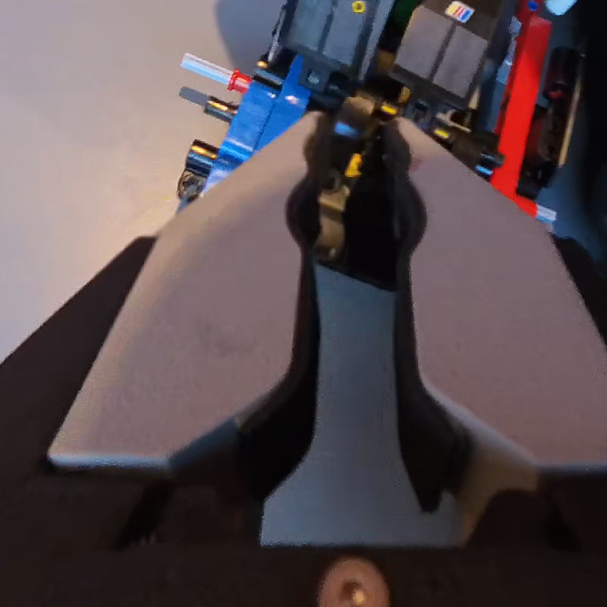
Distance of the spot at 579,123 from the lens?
9 inches
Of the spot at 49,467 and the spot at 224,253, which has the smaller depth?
the spot at 49,467
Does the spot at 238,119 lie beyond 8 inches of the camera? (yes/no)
no
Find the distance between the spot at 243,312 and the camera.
3 inches
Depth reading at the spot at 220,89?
8 inches
